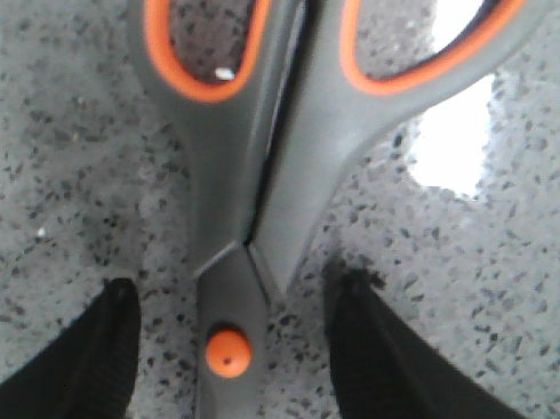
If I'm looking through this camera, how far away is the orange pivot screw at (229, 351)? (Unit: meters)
0.124 m

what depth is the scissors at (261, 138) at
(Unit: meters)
0.117 m

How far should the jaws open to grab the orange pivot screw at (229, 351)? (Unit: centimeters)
1.0 cm

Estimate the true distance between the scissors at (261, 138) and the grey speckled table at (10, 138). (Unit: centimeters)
5.9 cm

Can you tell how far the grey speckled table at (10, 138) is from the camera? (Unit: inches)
5.2 in

